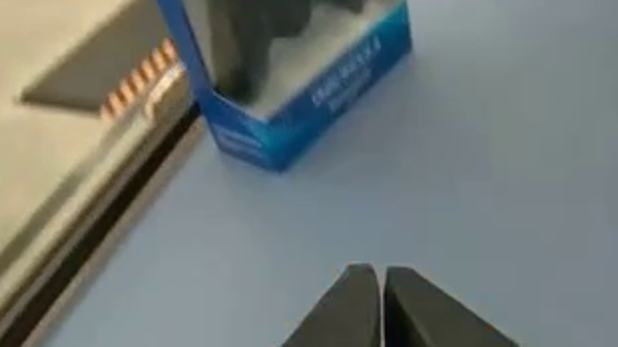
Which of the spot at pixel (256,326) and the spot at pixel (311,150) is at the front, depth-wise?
Looks like the spot at pixel (256,326).
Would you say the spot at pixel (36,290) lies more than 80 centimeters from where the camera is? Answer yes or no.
no
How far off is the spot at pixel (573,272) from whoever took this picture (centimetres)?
I'd say 35.5 centimeters.
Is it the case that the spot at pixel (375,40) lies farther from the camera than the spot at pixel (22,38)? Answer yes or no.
no
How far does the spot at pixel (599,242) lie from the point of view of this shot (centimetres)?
Around 36.7 centimeters.
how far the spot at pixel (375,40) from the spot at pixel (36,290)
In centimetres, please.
My estimate is 30.5 centimeters.
